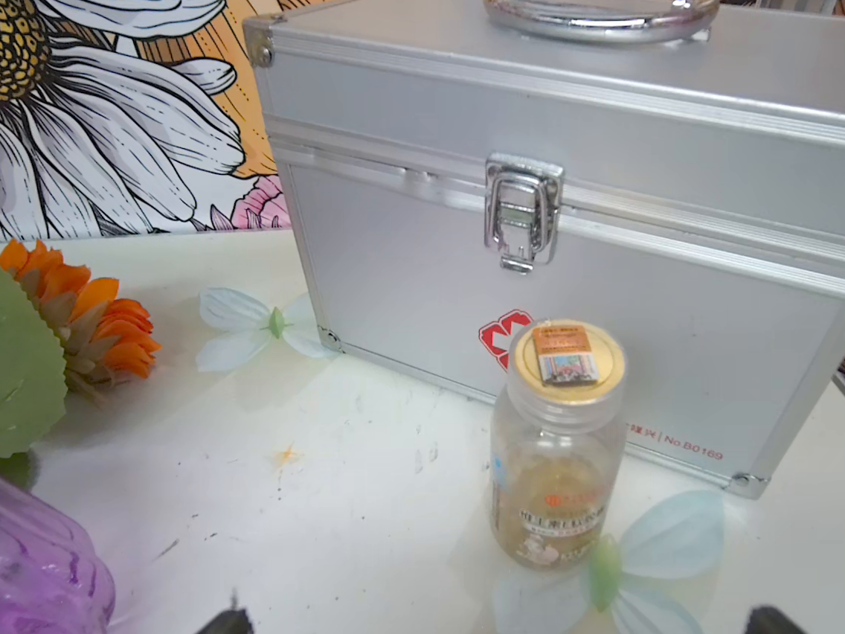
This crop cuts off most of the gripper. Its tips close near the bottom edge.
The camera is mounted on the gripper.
<question>how much sideways and how much vertical for the gripper to target the metal box at (x=695, y=191)
In cm, please. A rough figure will do. Leave out the unit. Positive means right and down.</question>
<answer>+7, -6</answer>
<question>Compared with the jaws, is the orange flower at (x=100, y=325) on the left or the right?</question>
<answer>left</answer>
<question>Does the TCP fall short of the metal box at (x=695, y=191) after 22 cm along its heading? Yes or no?</question>
<answer>No</answer>
